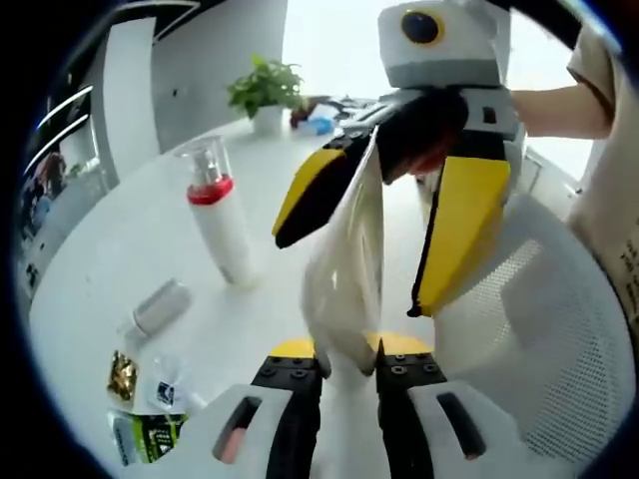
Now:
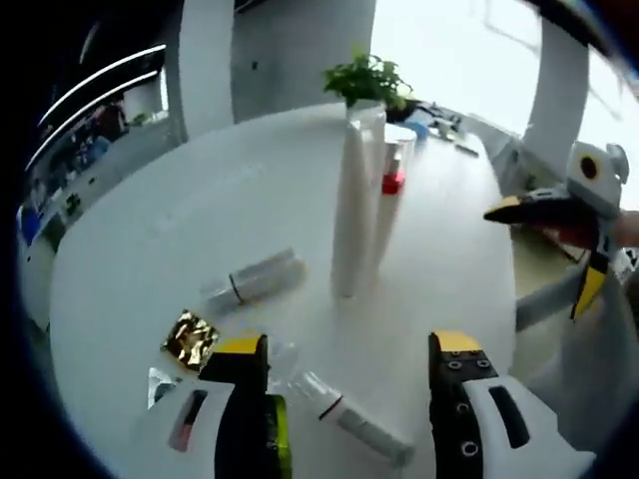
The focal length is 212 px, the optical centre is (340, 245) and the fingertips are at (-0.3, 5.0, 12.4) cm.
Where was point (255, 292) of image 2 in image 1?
[154, 324]
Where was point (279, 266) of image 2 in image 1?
[166, 297]
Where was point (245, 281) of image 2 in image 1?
[143, 316]
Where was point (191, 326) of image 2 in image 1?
[121, 364]
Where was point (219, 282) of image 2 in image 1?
[127, 320]
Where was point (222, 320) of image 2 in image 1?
[138, 354]
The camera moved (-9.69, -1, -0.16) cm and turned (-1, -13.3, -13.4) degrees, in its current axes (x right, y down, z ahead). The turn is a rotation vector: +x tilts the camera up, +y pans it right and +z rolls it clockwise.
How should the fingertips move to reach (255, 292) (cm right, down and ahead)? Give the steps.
Match in image 1: (154, 324)
Lens distortion: too large to triangulate
Depth ≈ 21.1 cm
Right of the camera ≈ -9.1 cm
Down from the camera ≈ 5.1 cm
Offset = (right, down, depth) - fingertips = (-9.1, 5.1, 21.1) - (-0.3, 5.0, 12.4) = (-8.8, 0.1, 8.7) cm
Between the fingers? no
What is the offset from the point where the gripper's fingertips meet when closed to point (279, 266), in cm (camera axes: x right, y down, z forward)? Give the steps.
Match in image 1: (166, 297)
Lens distortion: too large to triangulate
Depth ≈ 22.0 cm
Right of the camera ≈ -6.5 cm
Down from the camera ≈ 2.3 cm
Offset = (right, down, depth) - fingertips = (-6.5, 2.3, 22.0) - (-0.3, 5.0, 12.4) = (-6.2, -2.7, 9.6) cm
Between the fingers? no
